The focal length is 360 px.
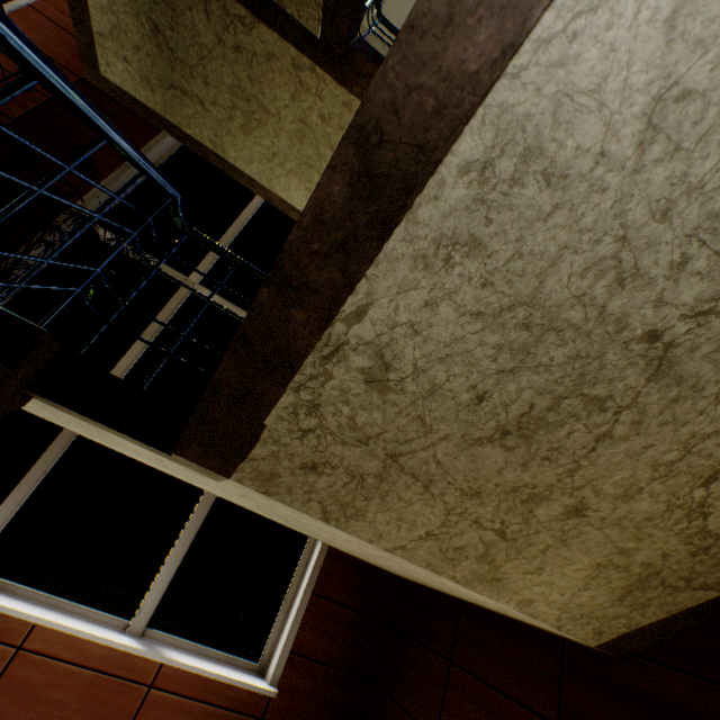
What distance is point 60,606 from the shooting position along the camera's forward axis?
294cm

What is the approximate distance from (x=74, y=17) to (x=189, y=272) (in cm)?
275

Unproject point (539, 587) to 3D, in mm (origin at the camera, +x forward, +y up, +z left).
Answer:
(1768, -1119, -881)

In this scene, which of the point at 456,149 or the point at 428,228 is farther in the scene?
the point at 428,228

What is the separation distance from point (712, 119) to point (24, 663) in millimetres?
4656

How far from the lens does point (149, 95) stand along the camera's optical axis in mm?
4188

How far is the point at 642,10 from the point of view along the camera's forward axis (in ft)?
2.35

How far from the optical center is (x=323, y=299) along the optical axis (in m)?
1.07

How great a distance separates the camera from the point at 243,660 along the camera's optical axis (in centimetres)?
334

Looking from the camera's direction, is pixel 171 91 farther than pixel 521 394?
Yes

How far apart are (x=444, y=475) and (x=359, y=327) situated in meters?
0.71

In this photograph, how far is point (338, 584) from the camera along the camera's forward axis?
12.3ft

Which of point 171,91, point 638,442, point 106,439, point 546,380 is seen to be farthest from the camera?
point 171,91

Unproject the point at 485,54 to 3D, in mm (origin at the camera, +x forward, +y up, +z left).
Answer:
(763, 648, -266)

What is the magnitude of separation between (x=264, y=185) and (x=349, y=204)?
4.35 m

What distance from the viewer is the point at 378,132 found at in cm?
85

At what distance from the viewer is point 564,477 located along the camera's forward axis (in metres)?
1.38

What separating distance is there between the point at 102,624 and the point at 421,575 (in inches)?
108

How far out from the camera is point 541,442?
1.30 m

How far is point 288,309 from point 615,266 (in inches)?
36.2

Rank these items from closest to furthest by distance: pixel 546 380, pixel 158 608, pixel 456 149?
pixel 456 149
pixel 546 380
pixel 158 608

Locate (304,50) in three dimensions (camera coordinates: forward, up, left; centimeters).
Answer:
(325, 279, 50)
